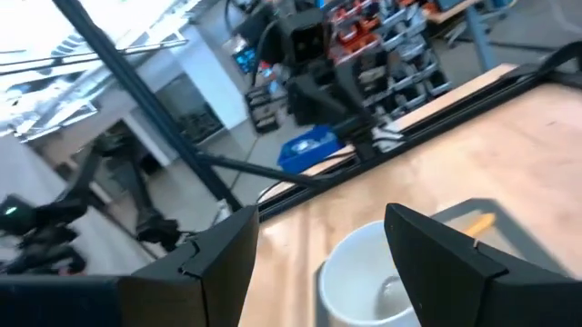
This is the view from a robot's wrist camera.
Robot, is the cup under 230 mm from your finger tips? no
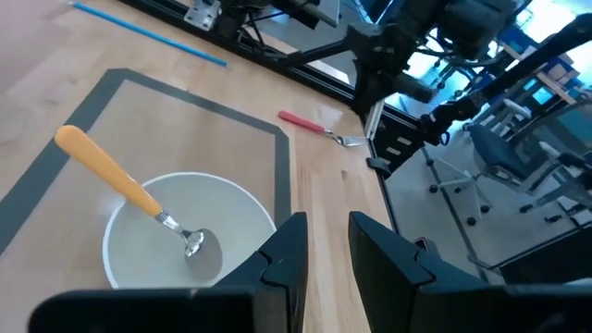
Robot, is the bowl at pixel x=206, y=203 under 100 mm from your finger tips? no
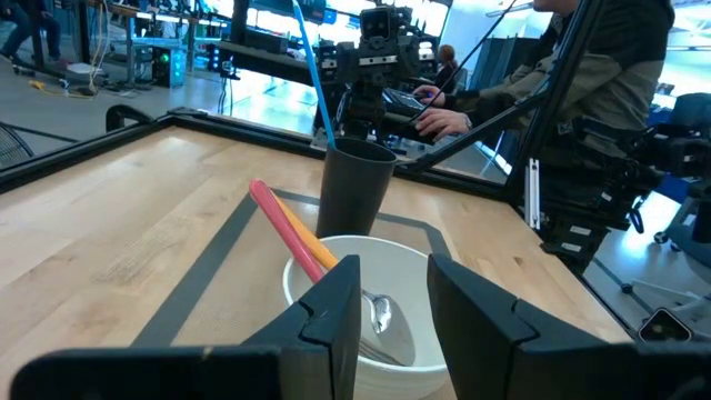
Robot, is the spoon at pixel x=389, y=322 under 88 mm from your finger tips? no
